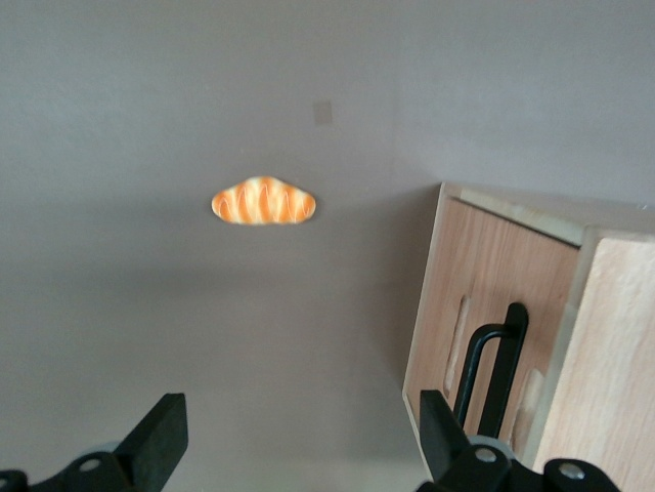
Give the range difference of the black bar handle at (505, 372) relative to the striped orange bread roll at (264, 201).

-19.0 centimetres

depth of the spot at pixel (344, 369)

61.7 centimetres

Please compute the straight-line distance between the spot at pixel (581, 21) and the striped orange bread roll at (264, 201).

46.6 centimetres

